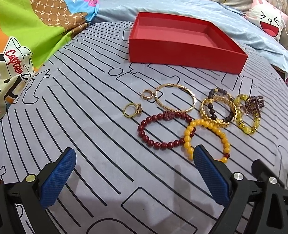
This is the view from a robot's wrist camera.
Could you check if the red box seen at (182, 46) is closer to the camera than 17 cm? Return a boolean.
false
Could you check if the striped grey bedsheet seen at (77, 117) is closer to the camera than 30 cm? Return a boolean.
true
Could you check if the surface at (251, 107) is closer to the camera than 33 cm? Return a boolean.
true
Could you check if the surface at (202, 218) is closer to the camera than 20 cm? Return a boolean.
true
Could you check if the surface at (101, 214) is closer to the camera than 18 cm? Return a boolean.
true
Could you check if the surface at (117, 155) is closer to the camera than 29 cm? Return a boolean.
true
